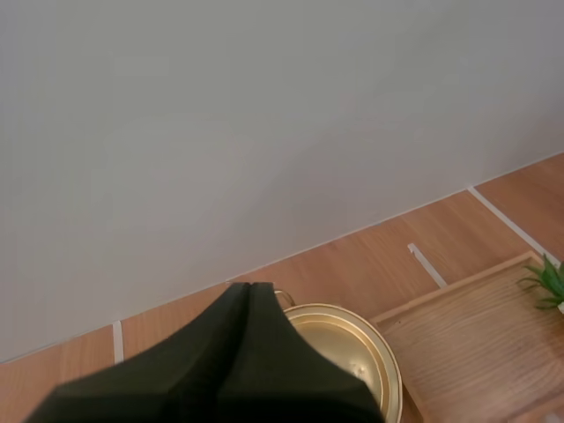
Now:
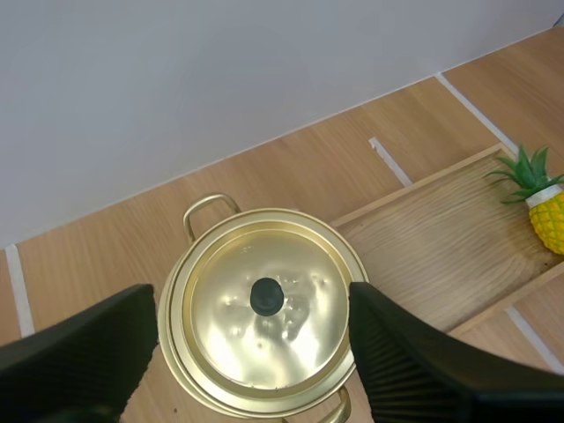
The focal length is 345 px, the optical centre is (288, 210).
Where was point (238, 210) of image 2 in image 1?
[293, 303]
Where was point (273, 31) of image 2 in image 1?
[325, 169]
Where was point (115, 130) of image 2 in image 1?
[206, 238]
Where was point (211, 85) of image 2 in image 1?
[277, 206]
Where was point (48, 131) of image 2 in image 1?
[163, 239]
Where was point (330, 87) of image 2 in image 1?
[372, 203]
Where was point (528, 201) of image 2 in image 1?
[560, 308]
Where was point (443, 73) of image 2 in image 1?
[475, 187]
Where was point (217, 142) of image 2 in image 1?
[279, 245]
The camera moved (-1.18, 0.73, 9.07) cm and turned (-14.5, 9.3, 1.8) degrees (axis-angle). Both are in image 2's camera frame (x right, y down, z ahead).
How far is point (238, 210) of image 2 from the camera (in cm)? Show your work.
Same point in image 1: (293, 303)
Lens distortion: small
Without the rotation = (293, 303) rotated by (14.5, -9.3, -1.8) degrees = (239, 215)
Disparity in y = 215 - 210 = 5 px, too small to triangulate
Estimated depth: about 33.3 cm
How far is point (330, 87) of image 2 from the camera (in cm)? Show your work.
Same point in image 1: (372, 203)
Lens distortion: small
Without the rotation = (372, 203) rotated by (14.5, -9.3, -1.8) degrees = (315, 113)
Disparity in y = 113 - 87 = 26 px
Pixels from centre = 113 - 210 = -97 px
Depth = (focal length * move down - pixels from centre * move ahead) / disparity = (345 * 0.73 - (-97) * 9.07) / 26 = (251.85 - (-879.79)) / 26 = 1131.64 / 26 = 43.5 cm
